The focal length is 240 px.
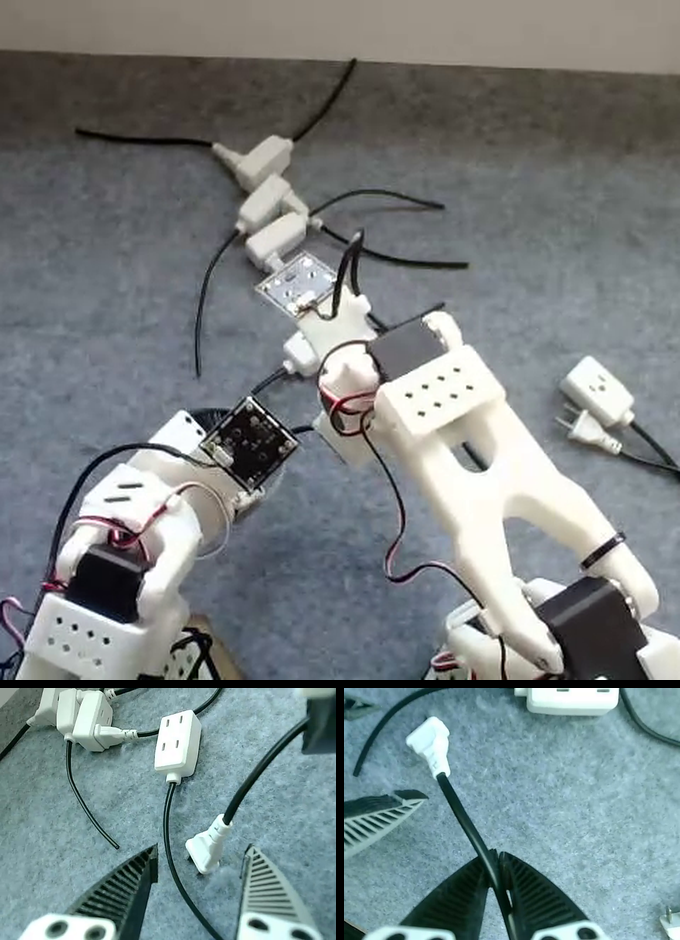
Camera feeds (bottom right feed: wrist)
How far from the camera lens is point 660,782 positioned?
165mm

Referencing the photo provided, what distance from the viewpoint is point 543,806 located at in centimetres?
16.8

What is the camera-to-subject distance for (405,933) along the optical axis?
0.071 meters

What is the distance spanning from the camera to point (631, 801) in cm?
16.8

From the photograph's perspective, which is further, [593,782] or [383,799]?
[593,782]

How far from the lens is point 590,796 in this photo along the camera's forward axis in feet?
0.544

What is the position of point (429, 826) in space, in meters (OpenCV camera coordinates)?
(-0.064, 0.009, 0.172)

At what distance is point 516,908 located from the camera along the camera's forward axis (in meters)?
0.094

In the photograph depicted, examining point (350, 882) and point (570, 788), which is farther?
point (350, 882)

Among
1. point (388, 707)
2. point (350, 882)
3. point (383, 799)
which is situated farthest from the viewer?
point (350, 882)

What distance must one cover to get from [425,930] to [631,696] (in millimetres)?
165

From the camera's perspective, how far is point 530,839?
17.7 cm

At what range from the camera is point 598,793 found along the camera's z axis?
0.165 metres

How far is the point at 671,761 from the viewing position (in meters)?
0.161

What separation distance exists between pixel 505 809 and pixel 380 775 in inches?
3.43

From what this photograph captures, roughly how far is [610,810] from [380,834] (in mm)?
144

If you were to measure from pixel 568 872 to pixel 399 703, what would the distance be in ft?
0.541

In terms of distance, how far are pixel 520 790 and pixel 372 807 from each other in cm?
8.8

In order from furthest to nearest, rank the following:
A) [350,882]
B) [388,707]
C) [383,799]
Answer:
[350,882] → [388,707] → [383,799]

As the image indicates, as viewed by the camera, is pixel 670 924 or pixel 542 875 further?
pixel 670 924

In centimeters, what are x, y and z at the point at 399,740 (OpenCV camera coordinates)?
(-7.6, -4.8, 15.3)

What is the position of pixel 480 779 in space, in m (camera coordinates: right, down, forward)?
(-0.026, -0.024, 0.162)
